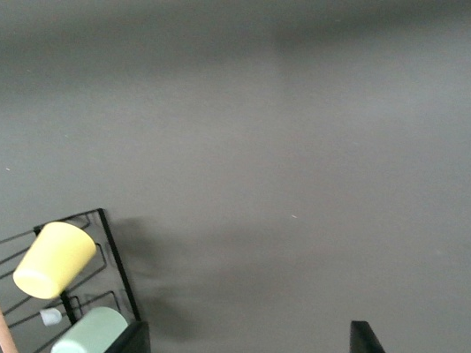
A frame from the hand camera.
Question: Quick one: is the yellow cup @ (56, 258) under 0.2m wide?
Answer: yes

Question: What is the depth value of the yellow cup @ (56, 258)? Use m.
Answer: Roughly 0.447m.

